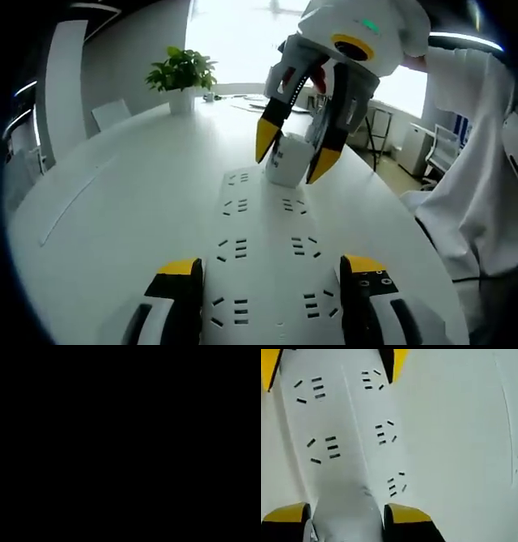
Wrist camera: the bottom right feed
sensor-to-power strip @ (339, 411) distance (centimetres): 13
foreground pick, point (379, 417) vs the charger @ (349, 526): charger @ (349, 526)
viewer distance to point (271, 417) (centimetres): 13
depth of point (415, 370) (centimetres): 20
